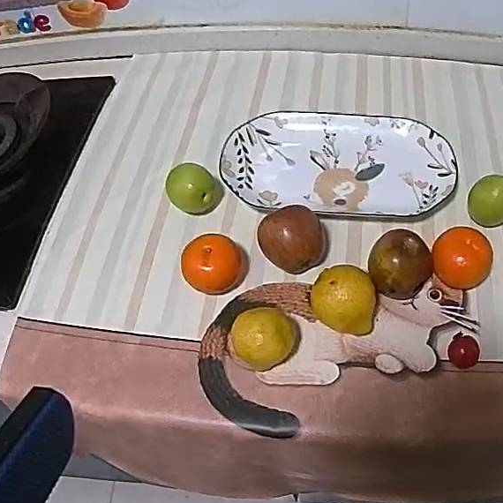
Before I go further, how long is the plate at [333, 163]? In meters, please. Approximately 0.284 m.
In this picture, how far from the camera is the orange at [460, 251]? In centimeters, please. Approximately 52.9 cm.
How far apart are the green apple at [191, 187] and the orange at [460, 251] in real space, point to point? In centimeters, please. Approximately 29.7 cm.
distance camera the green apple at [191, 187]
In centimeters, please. Approximately 59.1 cm.
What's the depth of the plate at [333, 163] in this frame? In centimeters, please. Approximately 65.5 cm.
